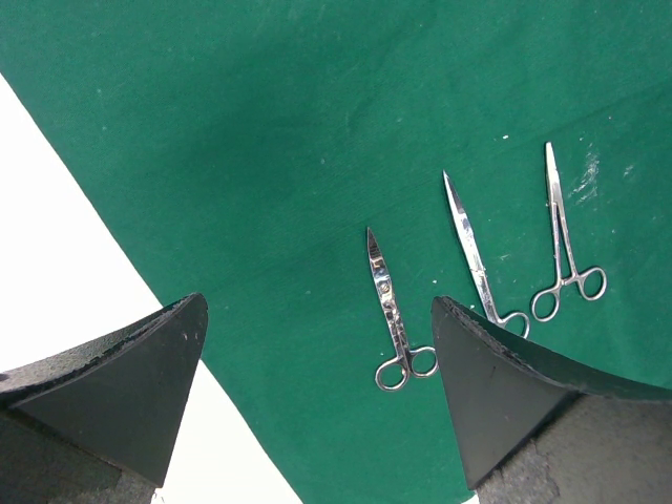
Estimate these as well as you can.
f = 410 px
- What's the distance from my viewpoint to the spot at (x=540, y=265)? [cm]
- 30.7 cm
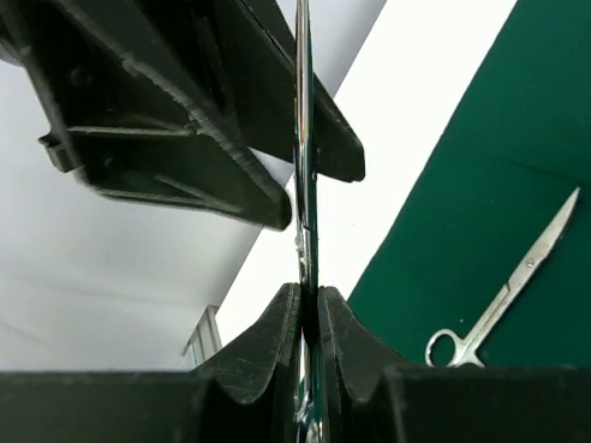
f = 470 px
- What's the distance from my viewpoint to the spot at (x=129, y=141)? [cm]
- 16.2 cm
